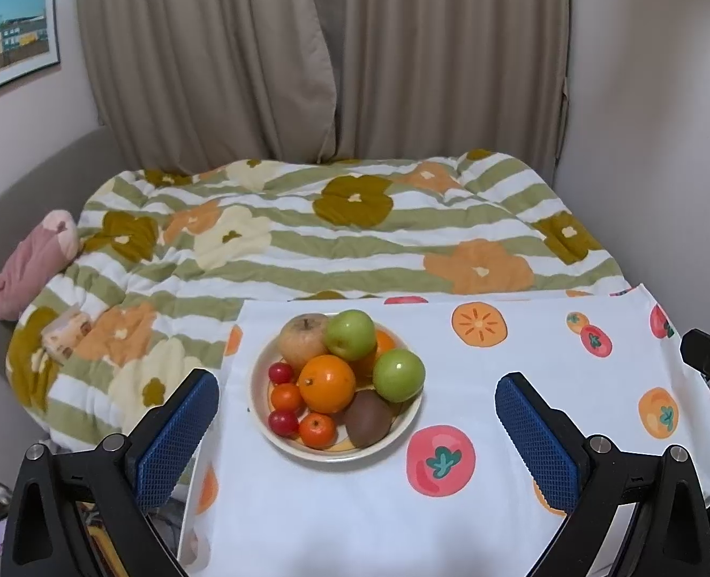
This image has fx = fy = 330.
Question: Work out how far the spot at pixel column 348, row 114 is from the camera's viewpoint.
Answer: Seen from the camera, the spot at pixel column 348, row 114 lies at a depth of 1.168 meters.

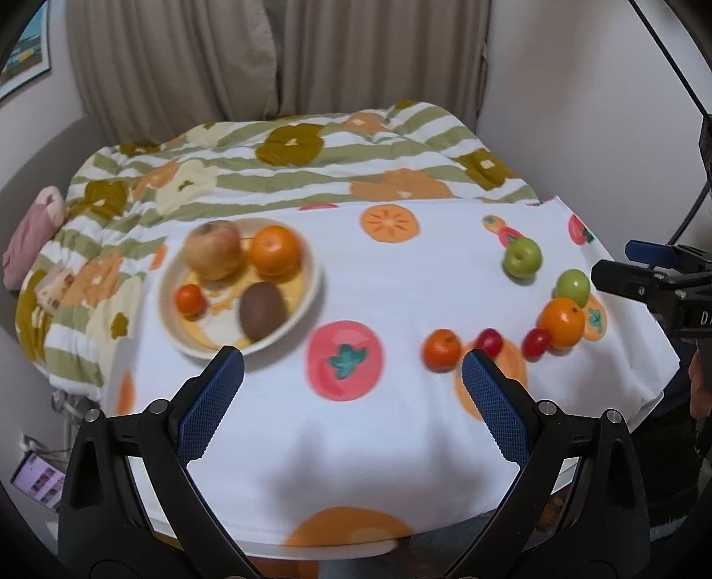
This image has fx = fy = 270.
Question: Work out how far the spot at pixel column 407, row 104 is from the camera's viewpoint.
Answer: Seen from the camera, the spot at pixel column 407, row 104 lies at a depth of 1.028 meters.

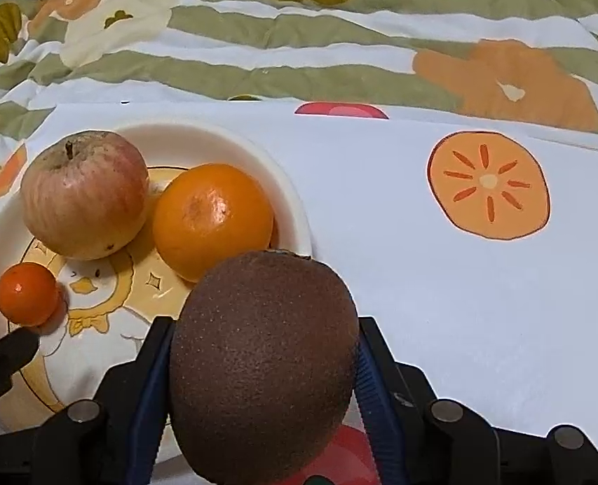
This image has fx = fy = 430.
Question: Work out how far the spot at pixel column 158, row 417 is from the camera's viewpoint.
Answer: Seen from the camera, the spot at pixel column 158, row 417 lies at a depth of 0.089 meters.

